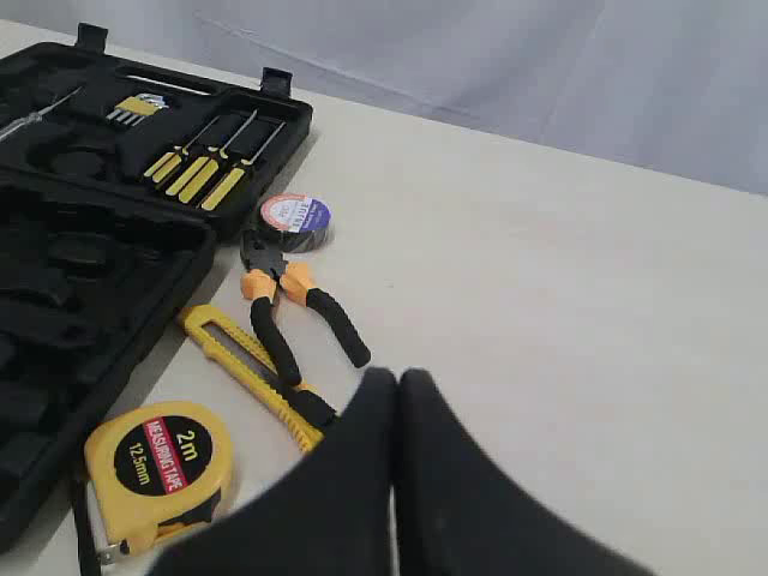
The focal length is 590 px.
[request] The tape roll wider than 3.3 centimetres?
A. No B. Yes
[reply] B.
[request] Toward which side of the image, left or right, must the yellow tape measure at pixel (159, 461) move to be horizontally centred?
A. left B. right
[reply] B.
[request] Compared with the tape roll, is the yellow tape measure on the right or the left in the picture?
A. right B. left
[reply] B.
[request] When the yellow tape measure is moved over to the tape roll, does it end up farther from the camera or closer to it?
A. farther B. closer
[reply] A.
